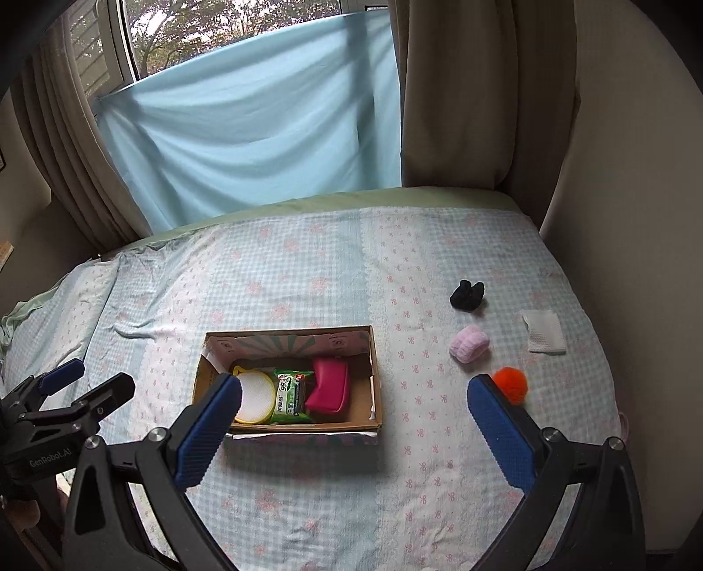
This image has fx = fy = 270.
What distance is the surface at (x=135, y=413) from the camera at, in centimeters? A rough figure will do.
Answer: approximately 46 centimeters
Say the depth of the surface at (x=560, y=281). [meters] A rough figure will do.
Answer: approximately 0.54 meters
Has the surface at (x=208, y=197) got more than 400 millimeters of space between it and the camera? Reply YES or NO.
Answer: YES
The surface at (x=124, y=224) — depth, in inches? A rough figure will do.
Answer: approximately 34 inches
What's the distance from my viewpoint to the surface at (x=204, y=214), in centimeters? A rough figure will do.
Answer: approximately 109 centimeters
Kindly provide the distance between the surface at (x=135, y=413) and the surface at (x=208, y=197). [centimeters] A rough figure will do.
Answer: approximately 94 centimeters
